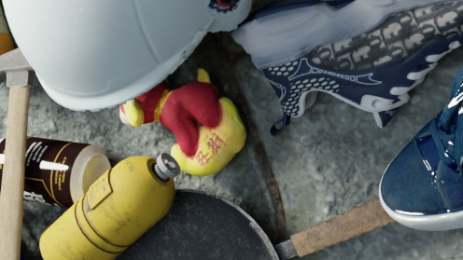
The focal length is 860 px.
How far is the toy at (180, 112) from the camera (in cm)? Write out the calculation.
Edge pixels: (156, 85), (224, 167)
Physical span ~ 10.6 cm
Span in the image = sqrt((224 - 156)**2 + (167 - 85)**2) = 107 px
Depth = focal length * physical span / span in the image = 860 * 10.6 / 107 = 85.2 cm
